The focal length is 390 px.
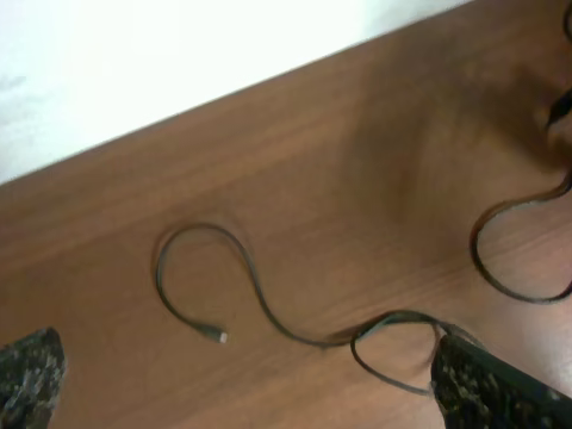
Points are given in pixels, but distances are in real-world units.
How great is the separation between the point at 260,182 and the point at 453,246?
0.288 meters

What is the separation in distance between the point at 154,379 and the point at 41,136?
1.217 feet

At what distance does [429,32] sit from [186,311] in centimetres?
61.6

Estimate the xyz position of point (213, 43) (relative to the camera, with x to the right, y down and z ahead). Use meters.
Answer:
(-0.100, -0.235, 0.524)

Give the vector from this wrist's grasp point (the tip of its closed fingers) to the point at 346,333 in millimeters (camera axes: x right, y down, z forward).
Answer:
(86, 121, 419)

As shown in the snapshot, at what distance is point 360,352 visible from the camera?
19.92 inches

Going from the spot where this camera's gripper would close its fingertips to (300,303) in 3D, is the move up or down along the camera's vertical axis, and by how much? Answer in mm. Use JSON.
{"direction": "down", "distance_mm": 86}

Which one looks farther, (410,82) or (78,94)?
(410,82)

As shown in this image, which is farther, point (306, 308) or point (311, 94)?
point (311, 94)

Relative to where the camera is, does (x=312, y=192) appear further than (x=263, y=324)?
Yes

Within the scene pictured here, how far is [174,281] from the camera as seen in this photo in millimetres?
527

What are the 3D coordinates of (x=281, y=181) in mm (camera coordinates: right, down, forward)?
(-8, -49, 585)

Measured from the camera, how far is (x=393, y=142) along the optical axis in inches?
24.16

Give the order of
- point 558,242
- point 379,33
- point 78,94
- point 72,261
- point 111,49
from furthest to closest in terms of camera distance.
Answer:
point 379,33 > point 558,242 > point 72,261 > point 78,94 > point 111,49

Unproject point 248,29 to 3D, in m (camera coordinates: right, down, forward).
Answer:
(-0.053, -0.256, 0.530)

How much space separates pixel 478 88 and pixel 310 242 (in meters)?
0.384

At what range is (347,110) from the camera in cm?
63.2

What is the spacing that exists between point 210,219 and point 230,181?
0.067 meters

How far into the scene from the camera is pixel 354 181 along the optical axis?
58.9 cm

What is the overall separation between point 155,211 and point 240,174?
0.452 ft

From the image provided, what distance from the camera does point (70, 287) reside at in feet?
1.700

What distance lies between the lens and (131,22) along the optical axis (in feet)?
1.432

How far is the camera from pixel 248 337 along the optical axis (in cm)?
50.6

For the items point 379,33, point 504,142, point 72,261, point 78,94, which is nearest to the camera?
point 78,94

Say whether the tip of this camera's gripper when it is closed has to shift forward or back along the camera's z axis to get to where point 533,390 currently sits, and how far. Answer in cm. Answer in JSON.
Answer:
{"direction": "back", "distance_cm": 2.5}

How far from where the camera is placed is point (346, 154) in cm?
60.4

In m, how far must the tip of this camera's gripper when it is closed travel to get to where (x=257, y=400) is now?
0.435
